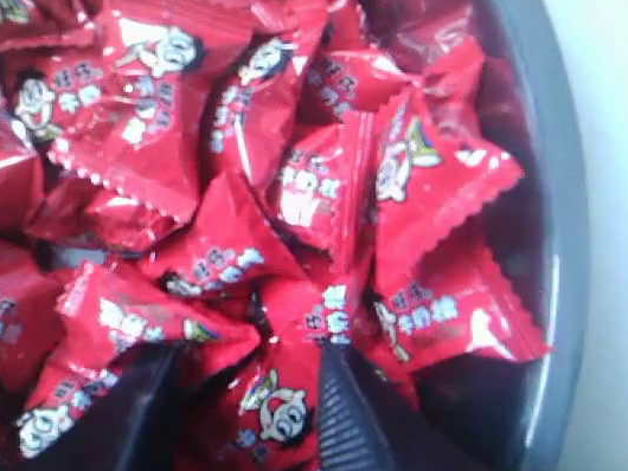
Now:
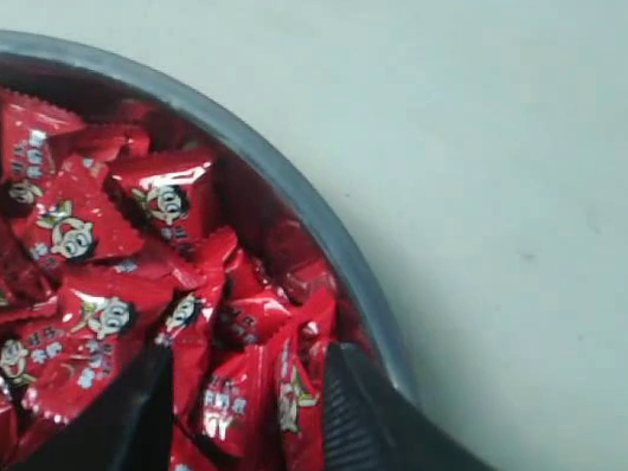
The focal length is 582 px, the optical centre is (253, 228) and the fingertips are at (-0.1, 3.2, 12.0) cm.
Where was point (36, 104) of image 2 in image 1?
out of view
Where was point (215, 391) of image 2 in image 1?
[297, 168]
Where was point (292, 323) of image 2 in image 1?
[409, 89]
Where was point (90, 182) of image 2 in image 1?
out of view
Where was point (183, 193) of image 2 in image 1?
out of view
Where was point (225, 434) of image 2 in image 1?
[309, 221]
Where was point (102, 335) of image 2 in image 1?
[159, 72]
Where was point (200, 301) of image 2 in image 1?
[290, 47]
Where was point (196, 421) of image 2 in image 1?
[273, 201]
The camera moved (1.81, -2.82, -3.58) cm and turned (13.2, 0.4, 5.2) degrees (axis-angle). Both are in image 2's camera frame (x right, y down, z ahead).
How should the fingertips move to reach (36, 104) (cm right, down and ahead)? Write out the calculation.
In image 1: out of view, so can't triangulate
Depth by eye ≈ 16.1 cm
Right of the camera = (x - centre x) × depth / focal length = (36 - 253) × 16.1 / 582 = -6.0 cm
Down from the camera = (y - centre y) × depth / focal length = (104 - 228) × 16.1 / 582 = -3.4 cm
Offset = (right, down, depth) - fingertips = (-6.0, -3.4, 16.1) - (-0.1, 3.2, 12.0) = (-5.9, -6.6, 4.1) cm
Between the fingers? no
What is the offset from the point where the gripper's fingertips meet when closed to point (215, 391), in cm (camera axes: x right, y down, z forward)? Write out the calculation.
In image 1: (297, 168)
Lens distortion: small
With the camera's turn undone = (297, 168) rotated by (-13.2, -0.4, -5.2) degrees = (293, 299)
Shift in y = 299 - 391 = -92 px
Pixels from centre = 299 - 228 = 71 px
Depth = (focal length × move down - pixels from centre × move ahead) / shift = (582 × (-2.82) - 71 × (-3.58)) / (-92) = (-1641.24 - (-254.18)) / (-92) = -1387.06 / (-92) = 15.1 cm
Right of the camera = (x - centre x) × depth / focal length = (215 - 253) × 15.1 / 582 = -1.0 cm
Down from the camera = (y - centre y) × depth / focal length = (391 - 228) × 15.1 / 582 = 4.2 cm
Offset = (right, down, depth) - fingertips = (-1.0, 4.2, 15.1) - (-0.1, 3.2, 12.0) = (-0.9, 1.0, 3.1) cm
Between the fingers? no
